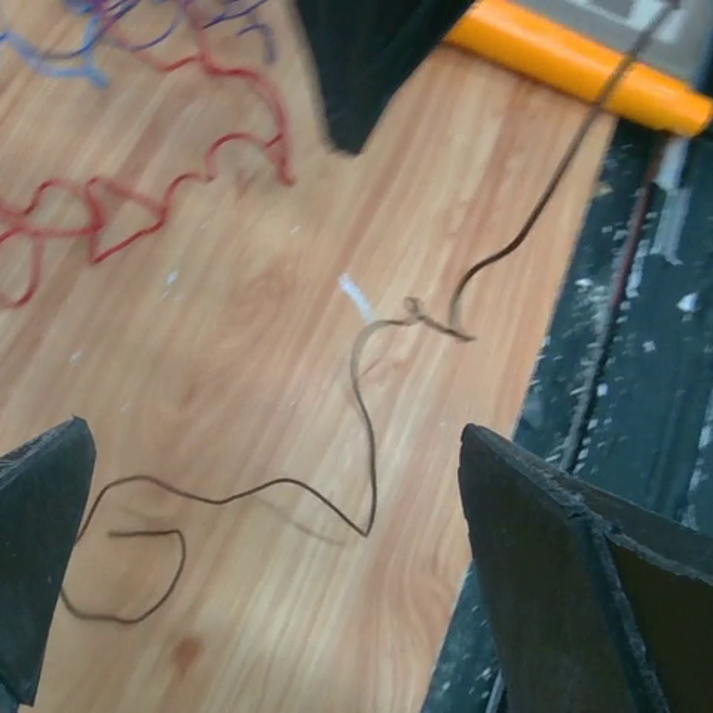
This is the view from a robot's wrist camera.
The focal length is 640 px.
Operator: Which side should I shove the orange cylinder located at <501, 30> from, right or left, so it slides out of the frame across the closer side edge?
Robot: left
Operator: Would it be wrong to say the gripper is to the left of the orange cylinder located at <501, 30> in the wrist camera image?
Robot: no
